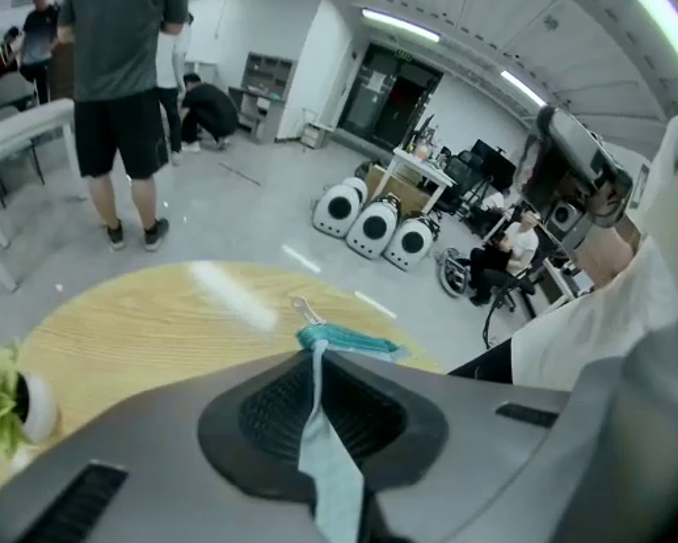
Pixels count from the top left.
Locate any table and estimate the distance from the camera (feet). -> column 146, row 312, 0.5ft
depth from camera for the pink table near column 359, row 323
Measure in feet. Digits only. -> pink table not visible
